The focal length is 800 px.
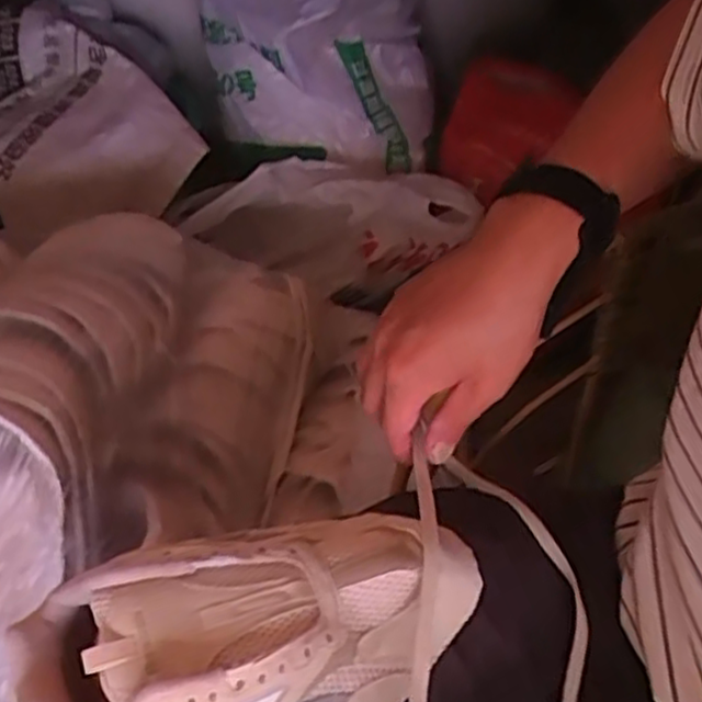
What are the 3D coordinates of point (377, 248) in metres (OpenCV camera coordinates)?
(0.036, -0.138, 1.078)

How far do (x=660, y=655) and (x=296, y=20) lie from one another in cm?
87.6

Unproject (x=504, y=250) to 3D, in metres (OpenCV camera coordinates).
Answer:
(0.079, -0.052, 0.419)

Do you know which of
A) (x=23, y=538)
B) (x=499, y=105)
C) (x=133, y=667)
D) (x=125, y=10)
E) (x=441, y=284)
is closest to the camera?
(x=133, y=667)

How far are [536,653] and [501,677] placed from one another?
26mm

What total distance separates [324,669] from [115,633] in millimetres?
103

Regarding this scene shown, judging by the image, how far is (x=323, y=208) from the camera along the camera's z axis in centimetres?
107.9

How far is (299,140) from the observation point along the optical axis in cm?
117.6

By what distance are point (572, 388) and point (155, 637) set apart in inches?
13.56

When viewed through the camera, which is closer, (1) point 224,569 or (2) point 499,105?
(1) point 224,569

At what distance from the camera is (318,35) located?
3.447 feet

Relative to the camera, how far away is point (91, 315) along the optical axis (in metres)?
0.684

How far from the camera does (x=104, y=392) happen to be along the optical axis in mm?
666

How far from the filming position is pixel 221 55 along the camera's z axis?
1.141m

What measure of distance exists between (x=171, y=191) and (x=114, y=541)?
639 mm

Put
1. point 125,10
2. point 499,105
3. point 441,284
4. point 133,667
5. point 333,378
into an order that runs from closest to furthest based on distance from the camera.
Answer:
point 133,667 < point 441,284 < point 333,378 < point 499,105 < point 125,10

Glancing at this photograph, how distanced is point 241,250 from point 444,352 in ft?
2.615

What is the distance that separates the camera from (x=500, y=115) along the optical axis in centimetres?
112.8

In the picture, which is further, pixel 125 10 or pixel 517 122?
pixel 125 10

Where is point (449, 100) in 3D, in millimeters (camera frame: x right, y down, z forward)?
(137, -350, 1116)

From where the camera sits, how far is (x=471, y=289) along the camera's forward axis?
418mm

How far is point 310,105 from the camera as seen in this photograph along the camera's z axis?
3.763 ft

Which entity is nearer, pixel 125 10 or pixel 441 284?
pixel 441 284
